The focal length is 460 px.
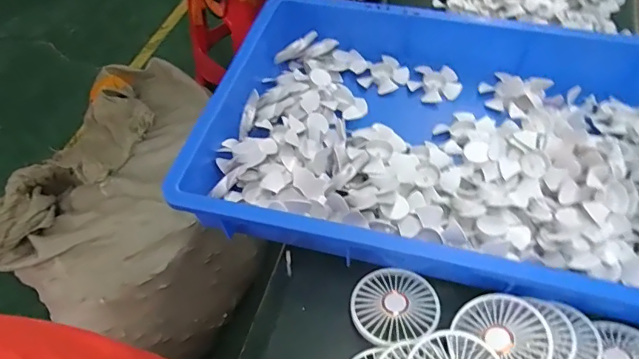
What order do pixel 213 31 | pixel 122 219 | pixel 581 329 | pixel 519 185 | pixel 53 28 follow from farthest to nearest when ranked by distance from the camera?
pixel 53 28 > pixel 213 31 > pixel 122 219 > pixel 519 185 > pixel 581 329

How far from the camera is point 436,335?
408mm

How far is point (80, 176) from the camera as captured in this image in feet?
3.319

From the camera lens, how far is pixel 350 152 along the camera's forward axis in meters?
0.545

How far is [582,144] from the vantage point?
0.496 metres

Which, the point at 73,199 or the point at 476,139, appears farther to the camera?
the point at 73,199

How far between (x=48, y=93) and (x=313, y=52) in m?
1.450

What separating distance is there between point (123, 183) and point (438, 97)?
71.7 cm

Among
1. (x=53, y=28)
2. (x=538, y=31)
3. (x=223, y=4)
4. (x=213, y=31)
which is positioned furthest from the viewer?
(x=53, y=28)

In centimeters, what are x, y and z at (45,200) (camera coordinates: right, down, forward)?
(-59.8, 4.8, 100.5)

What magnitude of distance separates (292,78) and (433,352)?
414mm

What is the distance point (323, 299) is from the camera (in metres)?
0.486

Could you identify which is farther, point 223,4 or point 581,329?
point 223,4

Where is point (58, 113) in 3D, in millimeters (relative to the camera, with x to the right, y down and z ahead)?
(-917, -227, 1639)

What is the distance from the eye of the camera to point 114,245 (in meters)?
0.942

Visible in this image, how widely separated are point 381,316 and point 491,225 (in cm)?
14.9

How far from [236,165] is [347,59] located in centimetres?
25.4

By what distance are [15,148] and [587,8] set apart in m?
1.695

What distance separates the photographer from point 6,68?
5.946 feet

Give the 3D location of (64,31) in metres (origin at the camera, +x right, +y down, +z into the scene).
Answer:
(-1.005, -0.577, 1.861)

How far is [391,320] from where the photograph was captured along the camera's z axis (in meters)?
0.452

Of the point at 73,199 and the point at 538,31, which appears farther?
the point at 73,199

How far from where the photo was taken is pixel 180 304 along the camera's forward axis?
1.010 m
